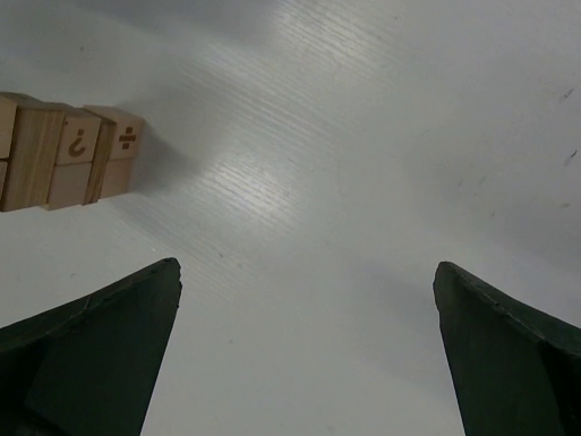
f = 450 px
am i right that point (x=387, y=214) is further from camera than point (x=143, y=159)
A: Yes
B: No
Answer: B
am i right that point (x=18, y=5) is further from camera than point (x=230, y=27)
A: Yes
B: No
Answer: A
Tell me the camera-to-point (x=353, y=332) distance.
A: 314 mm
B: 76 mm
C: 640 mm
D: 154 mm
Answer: A
